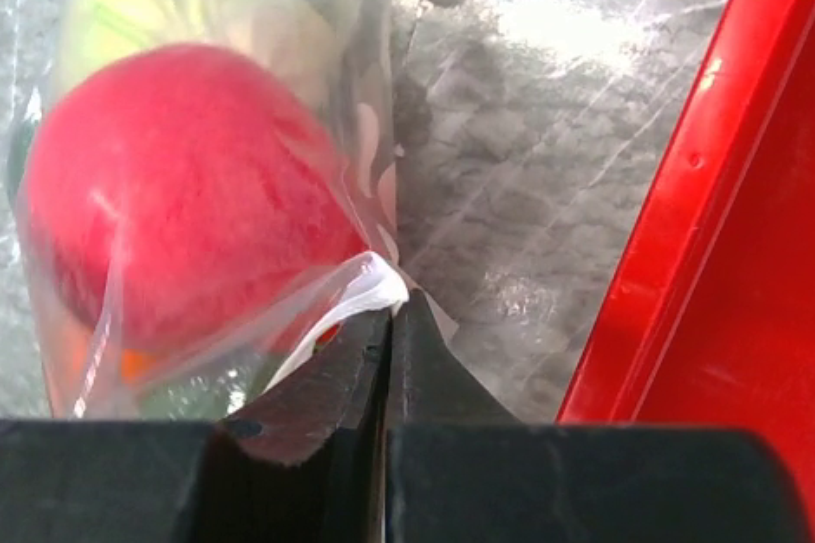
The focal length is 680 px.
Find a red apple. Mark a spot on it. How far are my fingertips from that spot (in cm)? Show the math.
Where the fingertips would meet: at (394, 305), depth: about 14.9 cm
Red apple: at (184, 184), depth: about 17.1 cm
Forward = object depth - fingertip depth = 17.1 - 14.9 = 2.2 cm
Right of the fingertips: about -5.4 cm
Down from the fingertips: about -2.7 cm
Straight-line distance = sqrt(forward^2 + right^2 + down^2) = sqrt(2.2^2 + (-5.4)^2 + (-2.7)^2) = 6.4 cm
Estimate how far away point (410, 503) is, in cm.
3.2
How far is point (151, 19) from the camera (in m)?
0.238
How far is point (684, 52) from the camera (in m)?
0.230
